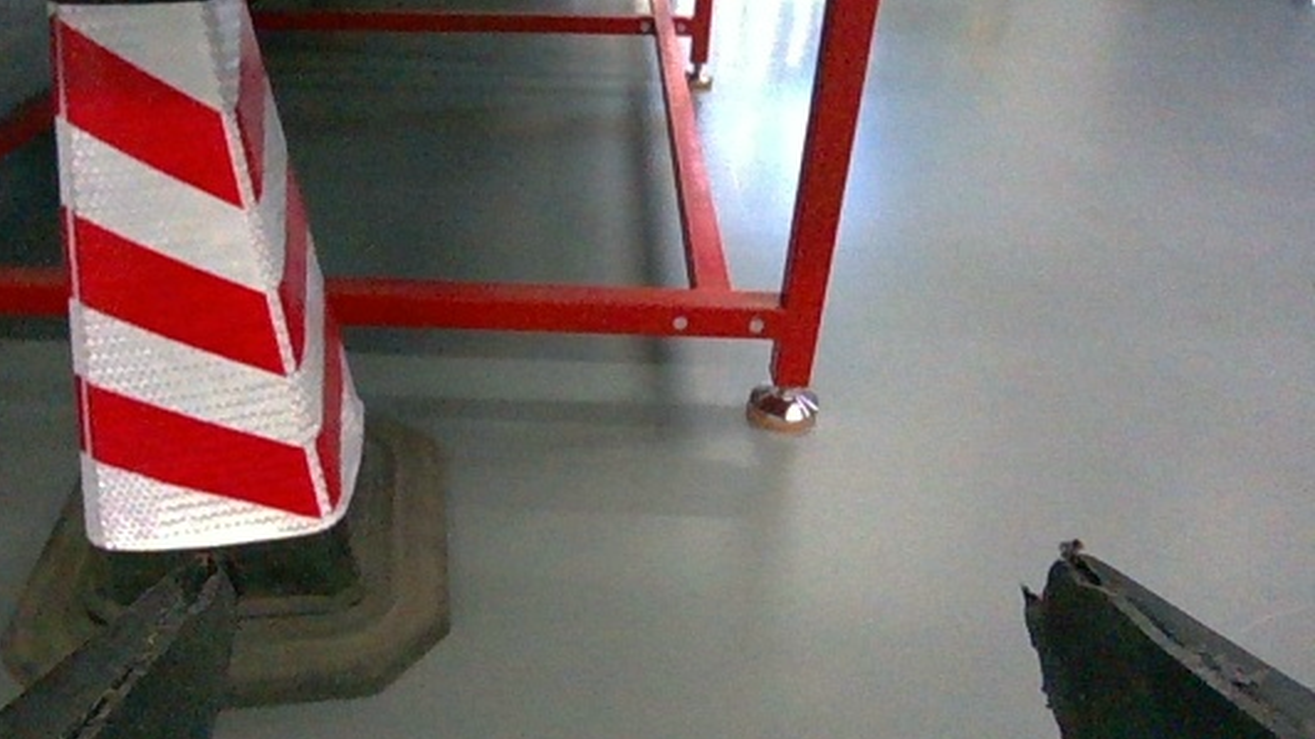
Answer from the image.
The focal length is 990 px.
### So how far away from us is the red strip near column 114, row 102 in this picture in millimeters?
650 mm

### With the gripper opened to 94 mm, will the red strip near column 114, row 102 fit between the fingers?
Yes

